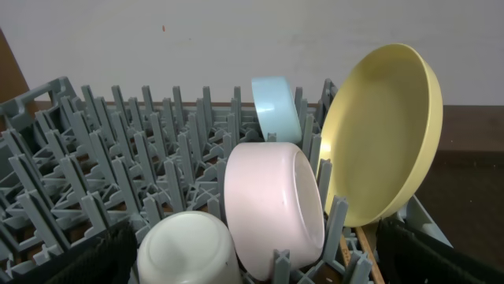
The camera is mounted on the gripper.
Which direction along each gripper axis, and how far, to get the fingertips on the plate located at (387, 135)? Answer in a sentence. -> The gripper should go 132 mm right, 32 mm down and 158 mm forward.
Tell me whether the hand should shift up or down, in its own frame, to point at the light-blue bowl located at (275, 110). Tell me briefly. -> You'd move down.
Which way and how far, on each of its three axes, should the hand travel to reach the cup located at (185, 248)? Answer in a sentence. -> To bring the fingertips to the cup located at (185, 248), the gripper must move 40 mm left, 52 mm down and 38 mm forward.
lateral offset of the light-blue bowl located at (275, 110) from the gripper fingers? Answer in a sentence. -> The lateral offset of the light-blue bowl located at (275, 110) from the gripper fingertips is 27 mm right.
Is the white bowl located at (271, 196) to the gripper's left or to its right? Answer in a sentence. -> In this image, the white bowl located at (271, 196) sits on the gripper's right.
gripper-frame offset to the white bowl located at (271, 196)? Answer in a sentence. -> It's 13 mm right, 38 mm down and 71 mm forward in the gripper's frame.
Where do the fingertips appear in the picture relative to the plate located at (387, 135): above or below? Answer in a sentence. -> The fingertips appear below the plate located at (387, 135) in the picture.
